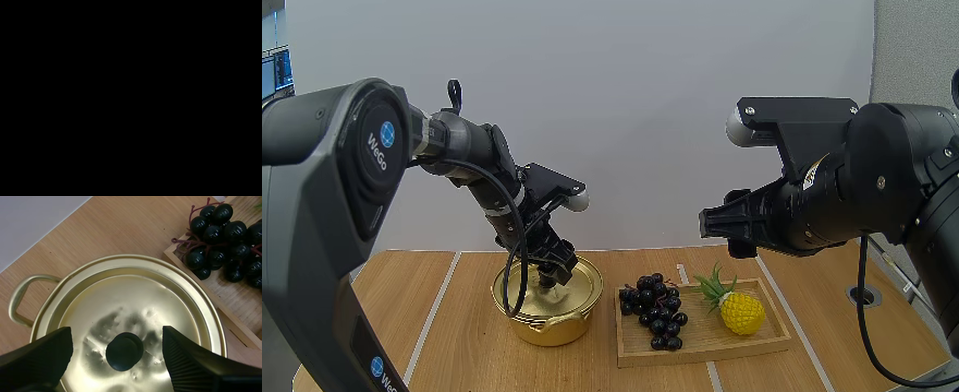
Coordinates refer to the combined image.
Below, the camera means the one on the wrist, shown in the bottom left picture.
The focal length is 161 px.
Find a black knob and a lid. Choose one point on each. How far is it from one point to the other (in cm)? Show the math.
Black knob: at (125, 351), depth ~ 11.3 cm
Lid: at (135, 298), depth ~ 14.8 cm
Offset in the image plane ~ 3.7 cm
Depth offset = 14.8 - 11.3 = 3.5 cm
Distance = sqrt(offset in the image plane**2 + depth offset**2) = sqrt(3.7**2 + 3.5**2) = 5.1 cm
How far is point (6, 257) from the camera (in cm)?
23.8
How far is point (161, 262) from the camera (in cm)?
14.9
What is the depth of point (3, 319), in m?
0.227
